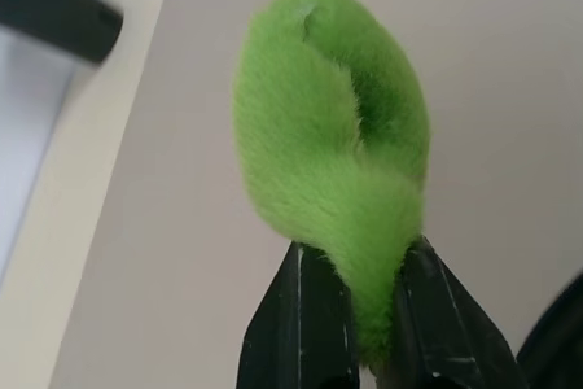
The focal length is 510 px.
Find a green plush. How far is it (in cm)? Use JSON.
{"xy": [331, 114], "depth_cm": 7.8}
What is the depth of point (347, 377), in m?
0.061
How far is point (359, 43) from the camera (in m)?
0.085
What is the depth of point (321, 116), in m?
0.078
